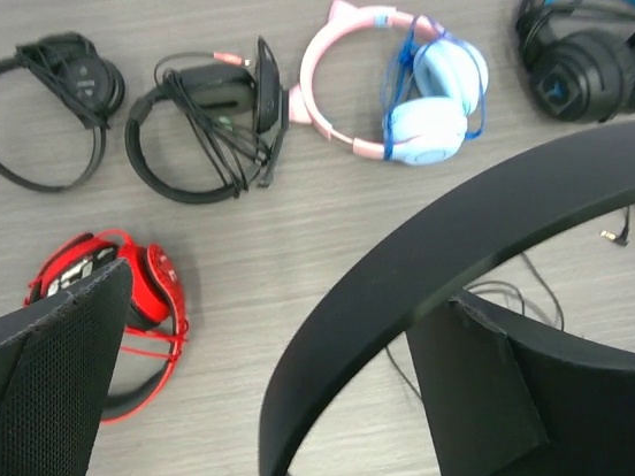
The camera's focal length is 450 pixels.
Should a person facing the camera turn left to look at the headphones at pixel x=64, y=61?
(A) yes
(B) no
B
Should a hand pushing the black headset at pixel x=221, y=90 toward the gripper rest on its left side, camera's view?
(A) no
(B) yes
B
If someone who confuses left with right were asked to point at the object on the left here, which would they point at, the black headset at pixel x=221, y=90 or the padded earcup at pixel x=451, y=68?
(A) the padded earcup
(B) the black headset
A
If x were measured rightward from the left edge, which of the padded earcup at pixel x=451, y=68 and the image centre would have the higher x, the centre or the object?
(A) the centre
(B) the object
B
